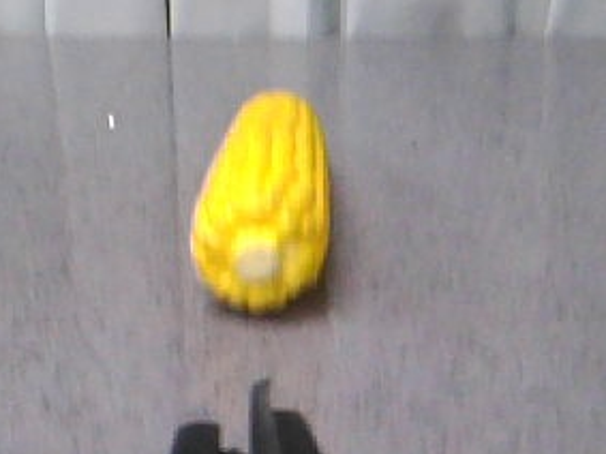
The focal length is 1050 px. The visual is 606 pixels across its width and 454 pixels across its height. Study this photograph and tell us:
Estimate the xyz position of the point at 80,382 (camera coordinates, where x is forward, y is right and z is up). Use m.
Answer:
(0.339, -0.072, -0.050)

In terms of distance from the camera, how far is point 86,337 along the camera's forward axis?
0.367m

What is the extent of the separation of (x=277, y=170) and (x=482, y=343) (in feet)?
0.314

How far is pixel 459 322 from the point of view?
15.02 inches

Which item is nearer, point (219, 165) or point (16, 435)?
point (16, 435)

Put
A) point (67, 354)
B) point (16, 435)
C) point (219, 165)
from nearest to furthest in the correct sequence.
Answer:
point (16, 435)
point (67, 354)
point (219, 165)

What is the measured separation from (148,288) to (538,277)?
5.91 inches

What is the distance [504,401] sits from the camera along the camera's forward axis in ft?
1.101

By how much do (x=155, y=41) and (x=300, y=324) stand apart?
0.432m

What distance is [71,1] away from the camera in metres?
0.753

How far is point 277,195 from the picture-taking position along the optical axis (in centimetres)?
37.2

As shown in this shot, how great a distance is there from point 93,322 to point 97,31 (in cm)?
43.2

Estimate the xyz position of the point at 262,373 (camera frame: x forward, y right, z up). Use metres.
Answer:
(0.348, -0.013, -0.048)

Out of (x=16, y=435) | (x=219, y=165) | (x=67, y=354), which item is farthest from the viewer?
(x=219, y=165)

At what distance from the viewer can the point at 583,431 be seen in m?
0.322

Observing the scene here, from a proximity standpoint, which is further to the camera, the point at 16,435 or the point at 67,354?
the point at 67,354

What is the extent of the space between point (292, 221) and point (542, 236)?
134 millimetres

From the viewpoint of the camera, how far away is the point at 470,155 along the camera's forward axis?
543 mm

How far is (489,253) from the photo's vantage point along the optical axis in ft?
1.427

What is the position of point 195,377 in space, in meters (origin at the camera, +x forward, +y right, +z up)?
(0.344, -0.035, -0.049)

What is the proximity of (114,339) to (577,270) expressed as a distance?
0.598 feet

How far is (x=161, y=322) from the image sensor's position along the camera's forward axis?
378 millimetres
